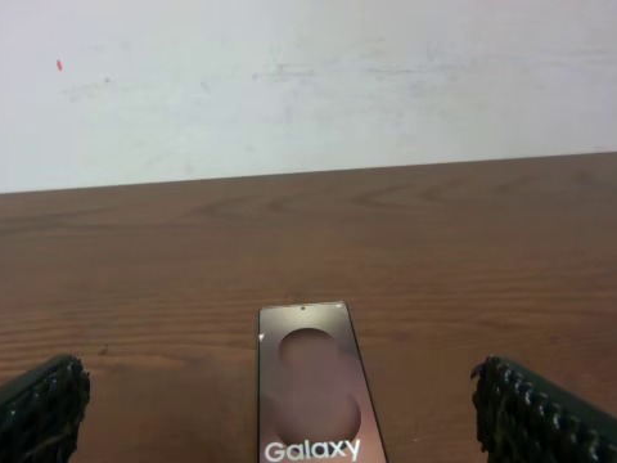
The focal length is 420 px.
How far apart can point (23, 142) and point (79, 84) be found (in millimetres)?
113

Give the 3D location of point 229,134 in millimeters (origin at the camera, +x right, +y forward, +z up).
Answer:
(-111, 580, 136)

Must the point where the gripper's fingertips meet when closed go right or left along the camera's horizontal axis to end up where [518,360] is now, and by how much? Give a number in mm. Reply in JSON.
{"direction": "right", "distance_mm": 164}

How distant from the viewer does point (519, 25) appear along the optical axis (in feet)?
1.909

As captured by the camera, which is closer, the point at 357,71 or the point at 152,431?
the point at 152,431

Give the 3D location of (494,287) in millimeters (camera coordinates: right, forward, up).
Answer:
(172, 397, -52)

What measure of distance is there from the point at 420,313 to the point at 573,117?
505 mm

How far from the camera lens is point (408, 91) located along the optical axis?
1.964ft

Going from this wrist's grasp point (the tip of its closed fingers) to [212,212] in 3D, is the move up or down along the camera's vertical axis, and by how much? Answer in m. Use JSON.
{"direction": "up", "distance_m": 0.057}

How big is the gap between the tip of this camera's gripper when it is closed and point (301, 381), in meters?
0.205

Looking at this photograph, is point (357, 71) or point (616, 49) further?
point (616, 49)

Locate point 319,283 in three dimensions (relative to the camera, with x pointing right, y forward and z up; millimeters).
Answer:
(10, 399, -49)

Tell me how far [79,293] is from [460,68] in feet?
1.840

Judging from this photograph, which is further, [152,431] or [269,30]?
[269,30]

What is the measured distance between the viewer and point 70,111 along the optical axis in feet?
1.727

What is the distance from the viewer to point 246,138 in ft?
1.929

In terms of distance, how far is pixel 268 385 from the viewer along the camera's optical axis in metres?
0.285

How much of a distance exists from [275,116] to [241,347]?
0.357m

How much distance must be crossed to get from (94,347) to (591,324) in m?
0.406

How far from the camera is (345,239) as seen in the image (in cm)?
46.7

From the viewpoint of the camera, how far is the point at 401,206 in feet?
1.757

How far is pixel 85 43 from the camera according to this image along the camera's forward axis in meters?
0.493

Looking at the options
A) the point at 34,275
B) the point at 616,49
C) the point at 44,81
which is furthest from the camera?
the point at 616,49

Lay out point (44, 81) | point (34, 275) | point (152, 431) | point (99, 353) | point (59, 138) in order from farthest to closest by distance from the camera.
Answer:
point (59, 138), point (44, 81), point (34, 275), point (99, 353), point (152, 431)

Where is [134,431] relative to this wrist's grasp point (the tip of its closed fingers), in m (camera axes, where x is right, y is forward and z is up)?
(-0.107, 0.168, -0.096)

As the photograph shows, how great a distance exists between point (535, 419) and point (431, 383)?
0.237 meters

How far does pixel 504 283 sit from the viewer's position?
1.323ft
